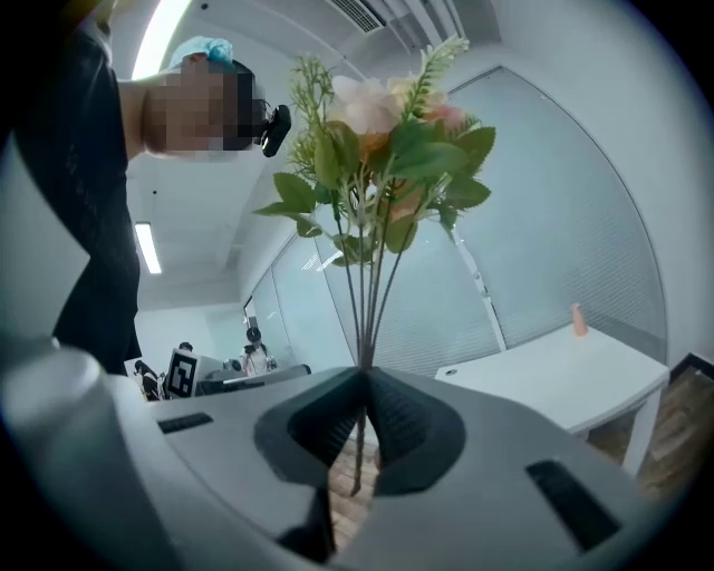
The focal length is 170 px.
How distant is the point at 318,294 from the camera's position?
1597 mm

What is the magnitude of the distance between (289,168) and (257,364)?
2539 mm

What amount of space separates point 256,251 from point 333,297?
80.46 inches

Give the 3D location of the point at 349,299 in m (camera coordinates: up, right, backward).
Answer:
(-0.130, -0.082, -1.344)

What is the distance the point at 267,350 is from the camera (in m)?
1.957

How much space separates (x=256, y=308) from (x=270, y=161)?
2415 mm

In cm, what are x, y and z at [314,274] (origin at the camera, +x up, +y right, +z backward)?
(8.4, -45.6, -163.6)

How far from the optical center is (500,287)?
2.380ft

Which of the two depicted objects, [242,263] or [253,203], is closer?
[253,203]

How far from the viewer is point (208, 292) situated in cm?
295.7

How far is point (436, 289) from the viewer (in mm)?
950

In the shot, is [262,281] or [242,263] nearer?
[262,281]

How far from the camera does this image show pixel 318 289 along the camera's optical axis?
1.595 metres

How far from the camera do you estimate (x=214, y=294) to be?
3.050 metres

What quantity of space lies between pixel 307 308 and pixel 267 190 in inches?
73.73

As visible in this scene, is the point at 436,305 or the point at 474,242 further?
the point at 436,305

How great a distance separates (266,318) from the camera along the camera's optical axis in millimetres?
2501

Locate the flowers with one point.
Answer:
(379, 157)
